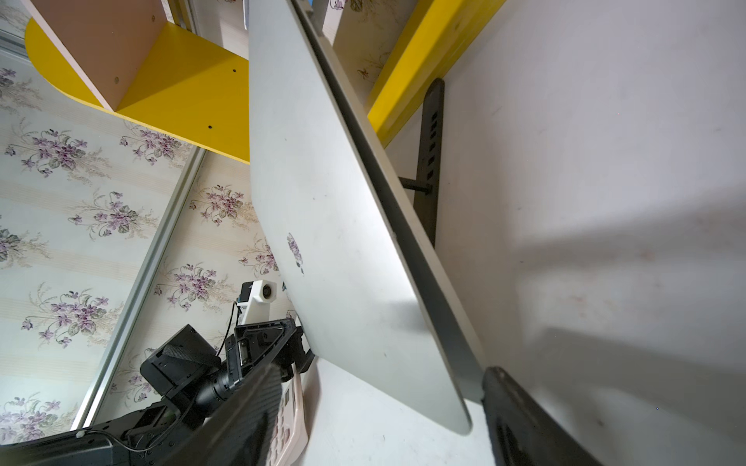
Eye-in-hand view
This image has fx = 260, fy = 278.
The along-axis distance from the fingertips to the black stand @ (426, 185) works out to 14 cm.
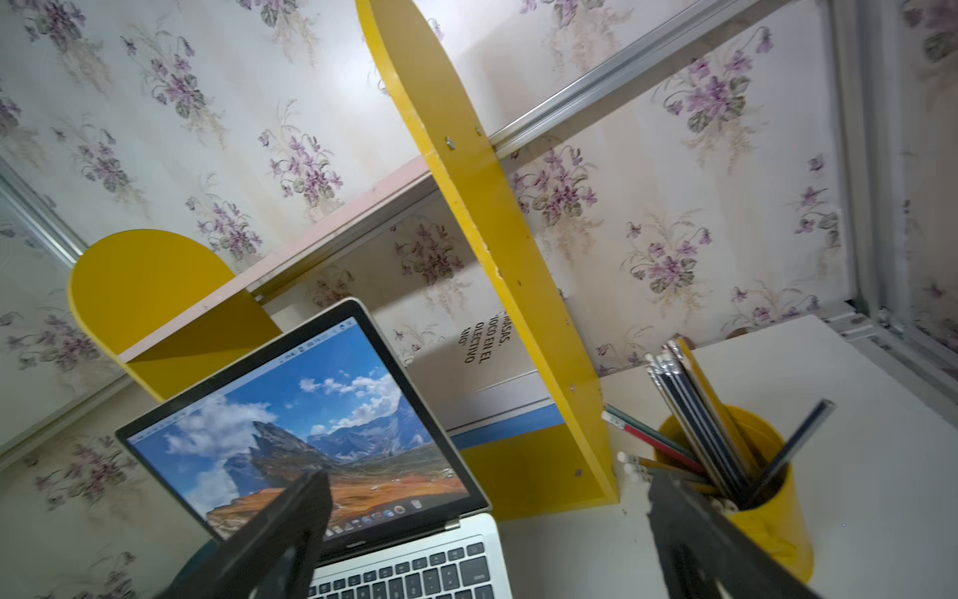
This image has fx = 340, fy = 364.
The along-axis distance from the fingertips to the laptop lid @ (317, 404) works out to 14 cm.
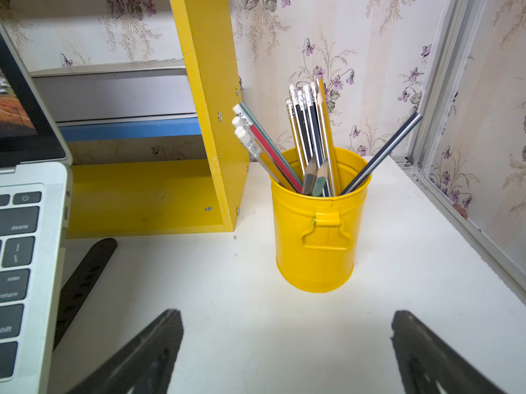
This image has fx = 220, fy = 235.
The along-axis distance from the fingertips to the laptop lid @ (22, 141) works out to 8 cm.
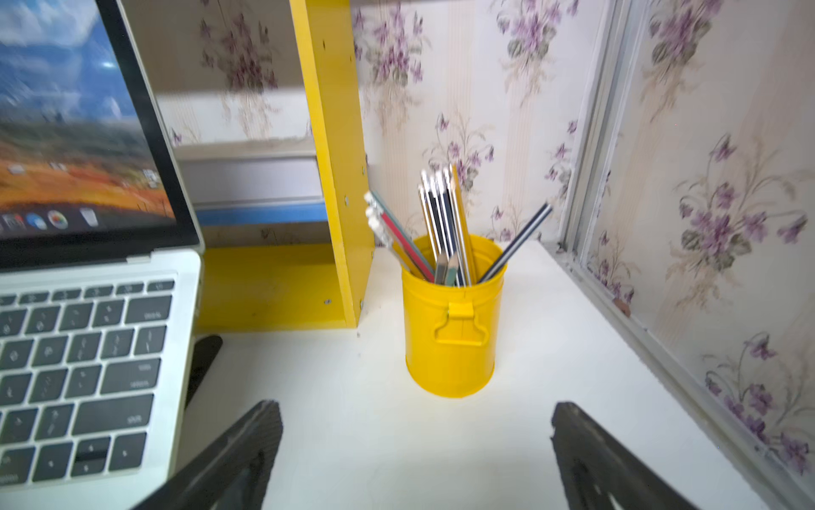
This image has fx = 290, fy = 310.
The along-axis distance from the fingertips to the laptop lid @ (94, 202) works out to 11 cm.
